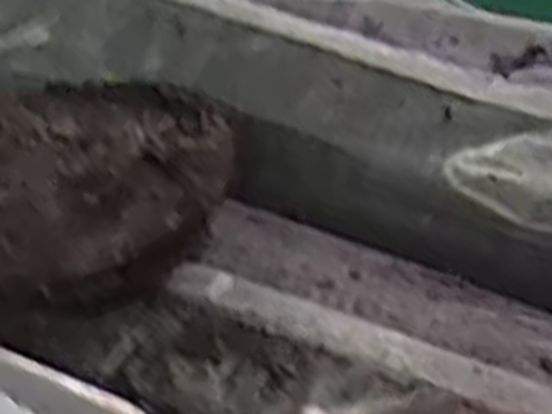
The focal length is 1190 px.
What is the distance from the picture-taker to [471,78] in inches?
28.72

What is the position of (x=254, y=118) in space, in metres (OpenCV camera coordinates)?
(-0.013, -0.054, 0.726)

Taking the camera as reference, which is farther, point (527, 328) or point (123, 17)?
point (123, 17)

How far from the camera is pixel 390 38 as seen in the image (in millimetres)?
749

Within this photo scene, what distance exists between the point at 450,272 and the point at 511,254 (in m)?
0.038

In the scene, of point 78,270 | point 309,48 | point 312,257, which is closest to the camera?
point 78,270

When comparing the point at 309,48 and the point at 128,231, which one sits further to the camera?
the point at 309,48

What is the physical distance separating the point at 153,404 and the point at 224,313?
0.061m

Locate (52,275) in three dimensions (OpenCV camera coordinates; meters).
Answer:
(-0.114, 0.035, 0.605)

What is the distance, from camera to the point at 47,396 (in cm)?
49.0

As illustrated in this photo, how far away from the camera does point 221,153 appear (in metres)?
0.686

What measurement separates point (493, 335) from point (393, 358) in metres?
0.059

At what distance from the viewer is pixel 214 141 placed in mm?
694

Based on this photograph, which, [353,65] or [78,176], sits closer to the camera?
[78,176]

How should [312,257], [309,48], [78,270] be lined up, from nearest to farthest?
[78,270] → [312,257] → [309,48]

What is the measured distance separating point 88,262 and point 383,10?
0.906 ft

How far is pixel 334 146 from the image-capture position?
0.719m

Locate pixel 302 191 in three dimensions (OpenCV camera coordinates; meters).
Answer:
(0.016, -0.010, 0.727)

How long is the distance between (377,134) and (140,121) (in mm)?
143

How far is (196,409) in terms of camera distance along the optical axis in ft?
2.054

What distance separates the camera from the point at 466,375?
0.619 m

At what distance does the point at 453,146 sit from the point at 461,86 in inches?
1.53

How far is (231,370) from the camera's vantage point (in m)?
0.628
